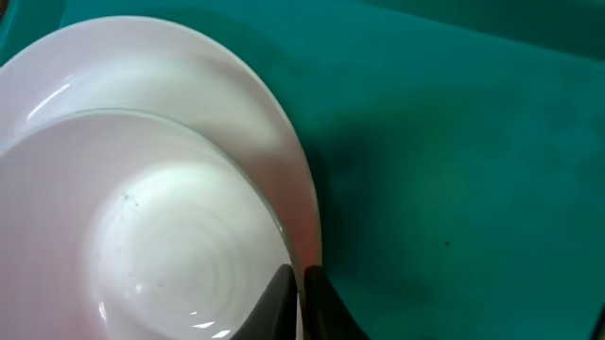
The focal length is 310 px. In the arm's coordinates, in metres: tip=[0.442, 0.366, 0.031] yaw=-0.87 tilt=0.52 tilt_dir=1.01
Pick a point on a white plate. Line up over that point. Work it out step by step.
White plate: pixel (236, 104)
Going straight down, the gripper lands at: (310, 263)
Error right in the picture ≈ -0.029 m
Error up in the picture ≈ 0.063 m
Picture right, in the arm's axes = (cos(yaw), sin(yaw)) = (cos(-0.87), sin(-0.87)) = (0.645, -0.764)
Picture up, in the arm's axes = (-sin(yaw), cos(yaw)) = (0.764, 0.645)
Move = error right · picture right + error up · picture up = -0.029 · (0.645, -0.764) + 0.063 · (0.764, 0.645) = (0.029, 0.063) m
Goal = tip + move = (0.442, 0.366) + (0.029, 0.063) = (0.471, 0.429) m
Length of the move = √(0.029² + 0.063²) = 0.069 m
Already lined up (within 0.02 m)? 0.069 ≥ 0.02, so no
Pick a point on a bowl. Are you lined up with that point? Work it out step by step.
Bowl: pixel (142, 246)
Going straight down, the gripper lands at: (310, 263)
Error right in the picture ≈ -0.071 m
Error up in the picture ≈ 0.004 m
Picture right, in the arm's axes = (cos(yaw), sin(yaw)) = (cos(-0.87), sin(-0.87)) = (0.645, -0.764)
Picture up, in the arm's axes = (-sin(yaw), cos(yaw)) = (0.764, 0.645)
Move = error right · picture right + error up · picture up = -0.071 · (0.645, -0.764) + 0.004 · (0.764, 0.645) = (-0.043, 0.057) m
Goal = tip + move = (0.442, 0.366) + (-0.043, 0.057) = (0.399, 0.423) m
Length of the move = √((-0.043)² + 0.057²) = 0.071 m
Lined up (within 0.02 m)? 0.071 ≥ 0.02, so no
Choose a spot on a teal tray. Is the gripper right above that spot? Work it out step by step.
Teal tray: pixel (454, 170)
Going straight down, the gripper lands at: (310, 263)
Error right in the picture ≈ 0.054 m
Error up in the picture ≈ 0.037 m
Picture right, in the arm's axes = (cos(yaw), sin(yaw)) = (cos(-0.87), sin(-0.87)) = (0.645, -0.764)
Picture up, in the arm's axes = (-sin(yaw), cos(yaw)) = (0.764, 0.645)
Move = error right · picture right + error up · picture up = 0.054 · (0.645, -0.764) + 0.037 · (0.764, 0.645) = (0.063, -0.017) m
Goal = tip + move = (0.442, 0.366) + (0.063, -0.017) = (0.505, 0.349) m
Length of the move = √(0.063² + (-0.017)²) = 0.065 m
Lined up (within 0.02 m)? 0.065 ≥ 0.02, so no
